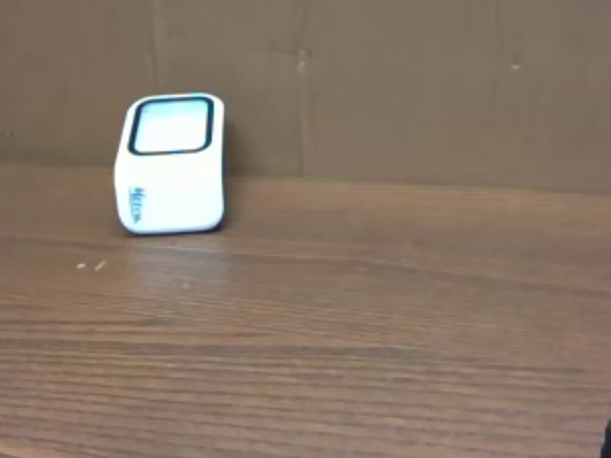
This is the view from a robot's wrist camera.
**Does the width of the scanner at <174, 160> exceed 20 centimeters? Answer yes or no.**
No

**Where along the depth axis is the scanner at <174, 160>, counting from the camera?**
About 21.4 inches

